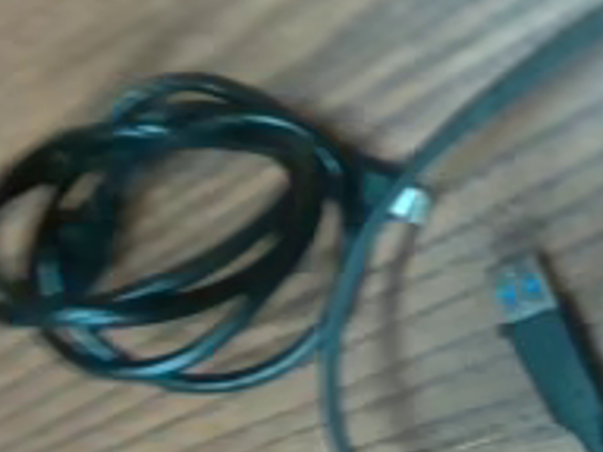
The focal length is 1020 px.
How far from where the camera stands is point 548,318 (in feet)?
0.701

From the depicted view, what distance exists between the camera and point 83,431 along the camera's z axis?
11.21 inches

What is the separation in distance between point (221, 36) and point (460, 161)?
0.215 feet

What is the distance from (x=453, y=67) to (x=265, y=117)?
43 millimetres

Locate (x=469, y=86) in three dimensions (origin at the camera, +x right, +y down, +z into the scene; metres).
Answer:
(0.037, -0.030, 0.218)

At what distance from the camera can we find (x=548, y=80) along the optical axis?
210 millimetres

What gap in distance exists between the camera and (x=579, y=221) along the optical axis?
0.212 m

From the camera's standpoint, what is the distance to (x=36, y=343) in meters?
0.287

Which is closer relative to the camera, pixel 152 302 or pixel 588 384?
pixel 152 302

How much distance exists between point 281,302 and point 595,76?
0.305 feet

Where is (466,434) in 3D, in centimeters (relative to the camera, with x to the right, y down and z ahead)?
(3.8, 4.8, 23.2)

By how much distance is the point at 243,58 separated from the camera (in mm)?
243

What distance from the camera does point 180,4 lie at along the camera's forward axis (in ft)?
0.815

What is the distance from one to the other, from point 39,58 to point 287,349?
102 millimetres

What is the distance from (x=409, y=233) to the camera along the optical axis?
0.230 meters

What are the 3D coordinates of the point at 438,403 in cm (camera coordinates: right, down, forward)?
(3.2, 4.1, 23.4)

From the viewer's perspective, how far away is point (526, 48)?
211 mm

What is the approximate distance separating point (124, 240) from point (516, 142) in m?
0.107

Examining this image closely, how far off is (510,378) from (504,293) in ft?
0.065
